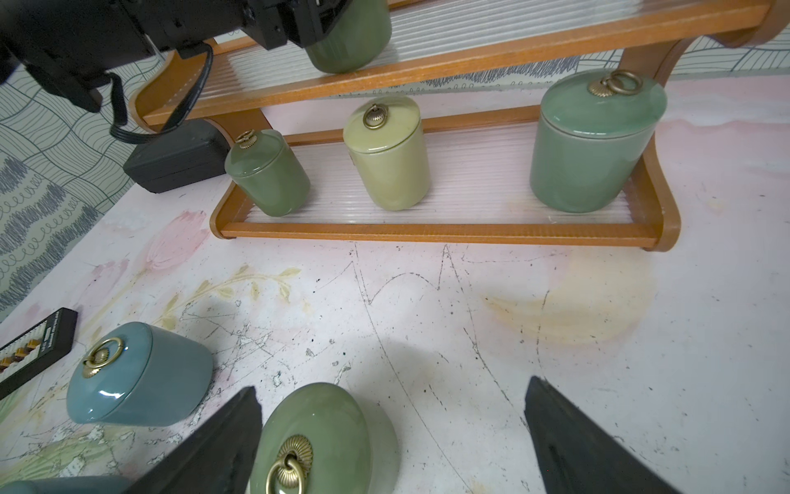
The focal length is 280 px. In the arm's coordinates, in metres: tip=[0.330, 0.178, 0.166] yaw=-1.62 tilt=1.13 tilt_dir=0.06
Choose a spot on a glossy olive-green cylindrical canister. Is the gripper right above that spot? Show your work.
Glossy olive-green cylindrical canister: at (355, 43)
Going straight down, the gripper lands at: (439, 439)
Gap right in the picture ≈ -0.022 m
Gap up in the picture ≈ 0.222 m
Picture right, in the arm's axes = (cos(yaw), sin(yaw)) = (cos(-1.62), sin(-1.62)) = (-0.049, -0.999)
Picture up, in the arm's axes = (-sin(yaw), cos(yaw)) = (0.999, -0.049)
Move = gap right × picture right + gap up × picture up = -0.022 × (-0.049, -0.999) + 0.222 × (0.999, -0.049) = (0.223, 0.011) m
New position = tip + move = (0.330, 0.178) + (0.223, 0.011) = (0.553, 0.189) m
Length of the move = √(0.223² + 0.011²) = 0.223 m
Lined up (within 0.02 m)? 0.223 ≥ 0.02, so no
